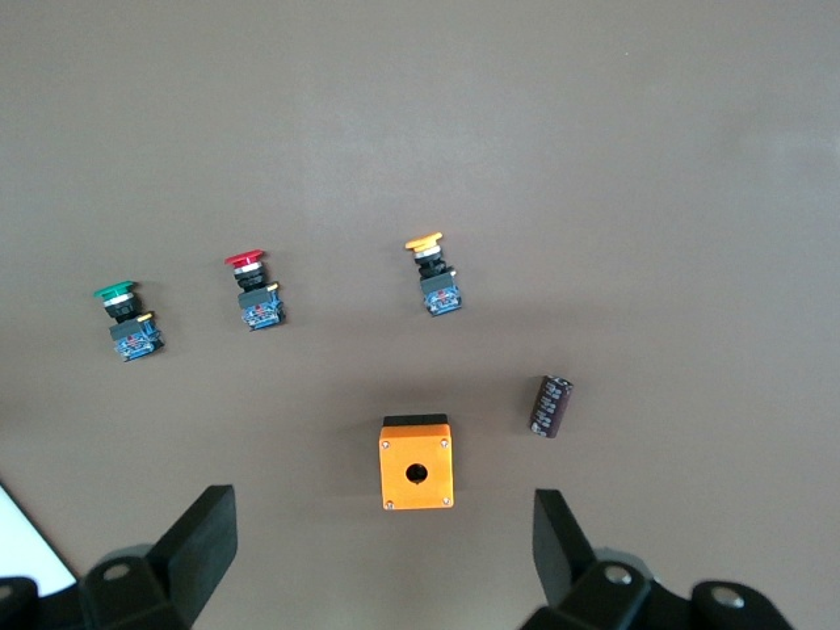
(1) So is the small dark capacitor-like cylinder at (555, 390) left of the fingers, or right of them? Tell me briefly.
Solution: Confirmed: right.
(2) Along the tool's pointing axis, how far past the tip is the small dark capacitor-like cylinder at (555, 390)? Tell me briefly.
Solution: 368mm more.
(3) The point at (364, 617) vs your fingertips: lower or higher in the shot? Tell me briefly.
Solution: In the shot, the point at (364, 617) appears lower than the fingertips.
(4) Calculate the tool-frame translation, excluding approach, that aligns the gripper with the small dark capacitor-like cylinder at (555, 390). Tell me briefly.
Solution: It's 155mm right and 61mm down.
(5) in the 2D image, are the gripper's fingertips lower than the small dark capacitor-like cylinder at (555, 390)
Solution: Yes.
